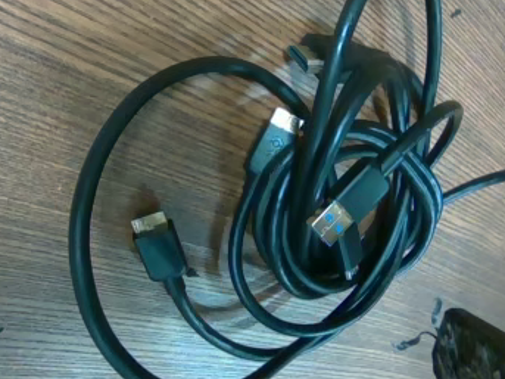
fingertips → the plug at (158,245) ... 75 millimetres
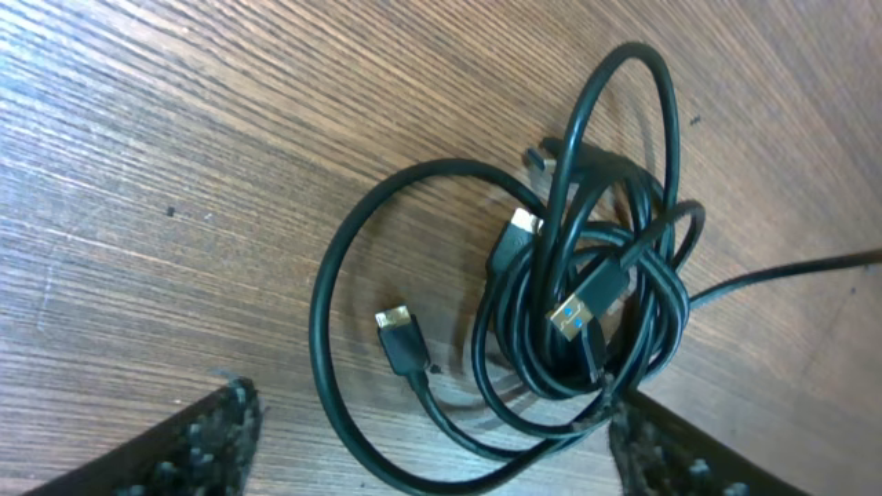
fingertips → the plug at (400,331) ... 68 millimetres
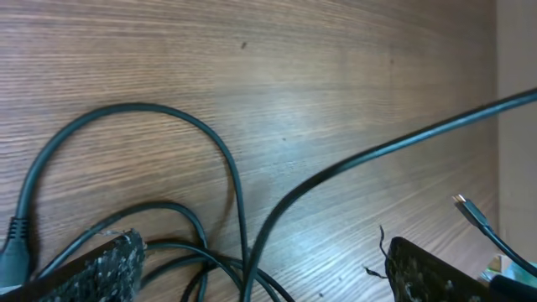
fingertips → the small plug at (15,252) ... 154 millimetres
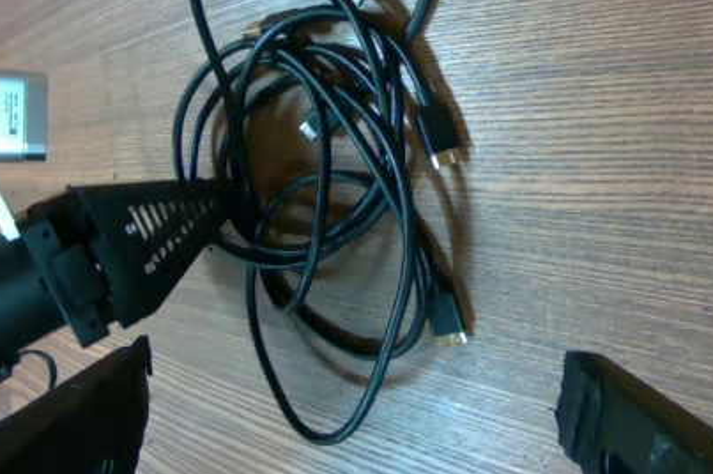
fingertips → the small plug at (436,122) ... 165 millimetres
